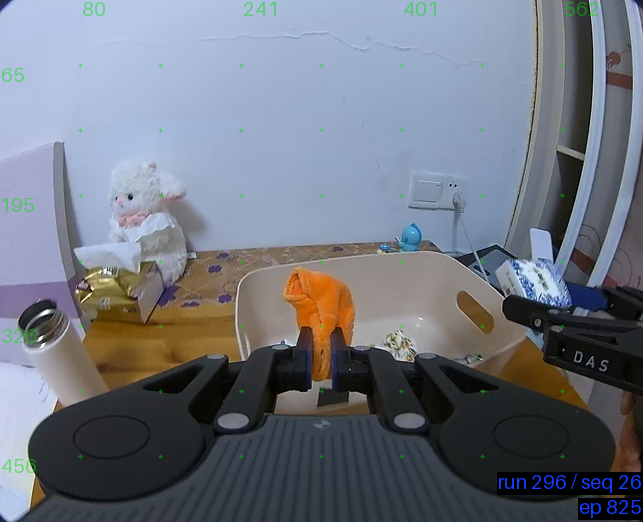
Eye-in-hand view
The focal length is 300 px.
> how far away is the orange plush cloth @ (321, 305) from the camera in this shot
0.150 m
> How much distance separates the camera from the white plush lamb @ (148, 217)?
0.458 m
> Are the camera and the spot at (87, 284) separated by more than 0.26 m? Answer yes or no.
Yes
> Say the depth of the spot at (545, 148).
0.683 m
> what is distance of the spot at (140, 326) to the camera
0.409 m
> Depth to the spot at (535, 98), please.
0.615 m
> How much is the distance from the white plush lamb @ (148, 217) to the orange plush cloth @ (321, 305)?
0.443 m
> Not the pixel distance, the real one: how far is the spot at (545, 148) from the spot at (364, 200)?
0.629 m
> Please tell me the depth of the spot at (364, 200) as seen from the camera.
0.669 m
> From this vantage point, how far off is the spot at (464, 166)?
0.682 m
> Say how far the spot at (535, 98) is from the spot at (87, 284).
1.166 m
